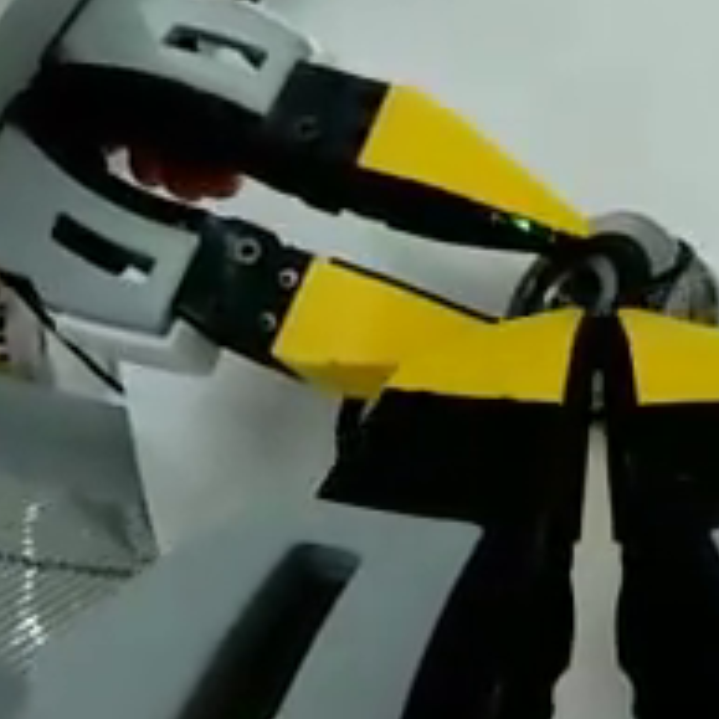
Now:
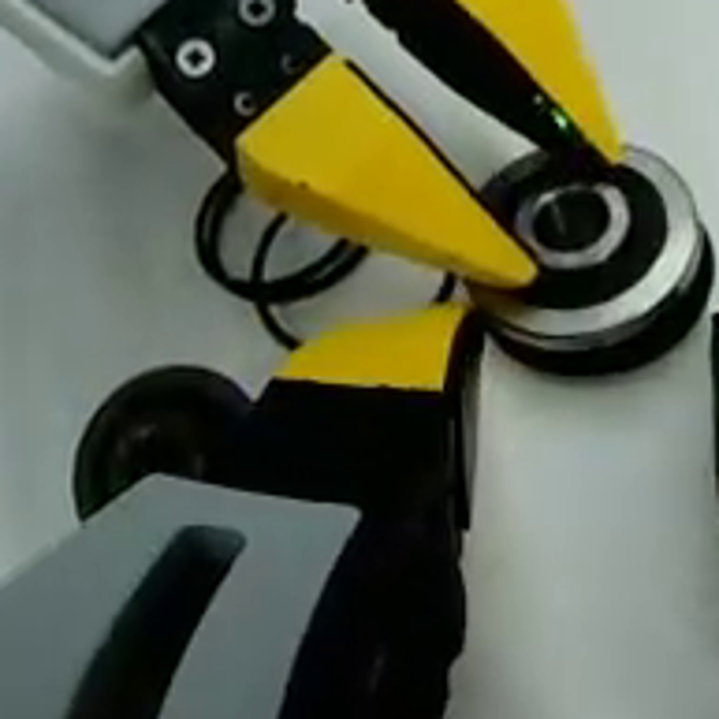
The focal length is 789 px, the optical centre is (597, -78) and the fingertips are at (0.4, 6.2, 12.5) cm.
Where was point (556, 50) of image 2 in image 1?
[491, 172]
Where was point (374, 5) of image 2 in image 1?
[357, 208]
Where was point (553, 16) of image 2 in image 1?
[475, 148]
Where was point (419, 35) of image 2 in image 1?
[397, 214]
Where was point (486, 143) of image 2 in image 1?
[494, 272]
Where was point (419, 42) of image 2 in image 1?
[401, 219]
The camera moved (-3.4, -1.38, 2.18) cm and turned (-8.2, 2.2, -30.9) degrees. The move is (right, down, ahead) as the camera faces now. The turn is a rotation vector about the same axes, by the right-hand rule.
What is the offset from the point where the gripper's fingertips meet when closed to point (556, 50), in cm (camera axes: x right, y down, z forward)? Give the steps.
Match in image 1: (491, 172)
Lens distortion: small
Without the rotation = (491, 172) rotated by (8.2, -2.2, 30.9) degrees = (383, -36)
Shift in x = 383 - 556 = -173 px
Pixels from centre = 383 - 597 = -214 px
Depth = (focal length * move right - pixels from centre * move ahead) / shift = (789 * (-3.4) - (-214) * 2.18) / (-173) = (-2682.6 - (-466.52)) / (-173) = -2216.08 / (-173) = 12.8 cm
Right of the camera = (x - centre x) * depth / focal length = (556 - 597) * 12.8 / 789 = -0.7 cm
Down from the camera = (y - centre y) * depth / focal length = (50 - (-78)) * 12.8 / 789 = 2.1 cm
Offset = (right, down, depth) - fingertips = (-0.7, 2.1, 12.8) - (0.4, 6.2, 12.5) = (-1.1, -4.1, 0.3) cm
Between the fingers? no
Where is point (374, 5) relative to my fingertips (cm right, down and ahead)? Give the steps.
Match in image 1: (357, 208)
Lens distortion: too large to triangulate
Estimated depth: about 13.7 cm
Right of the camera = (x - centre x) * depth / focal length = (374 - 597) * 13.7 / 789 = -3.9 cm
Down from the camera = (y - centre y) * depth / focal length = (5 - (-78)) * 13.7 / 789 = 1.4 cm
Offset = (right, down, depth) - fingertips = (-3.9, 1.4, 13.7) - (0.4, 6.2, 12.5) = (-4.3, -4.8, 1.2) cm
Between the fingers? no
